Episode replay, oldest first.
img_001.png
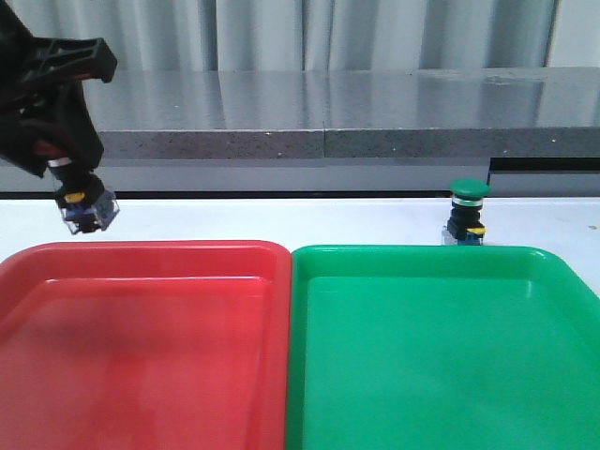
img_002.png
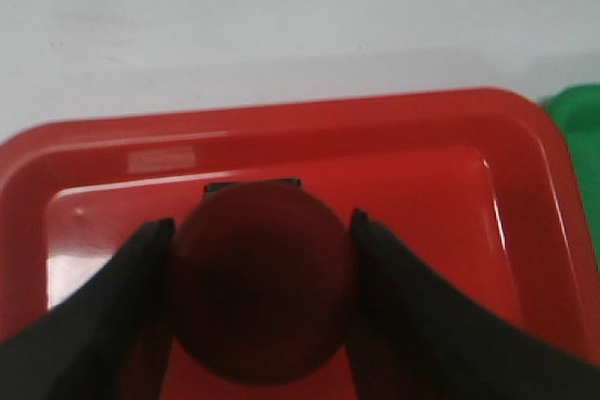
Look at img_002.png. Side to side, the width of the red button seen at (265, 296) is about 0.036 m.
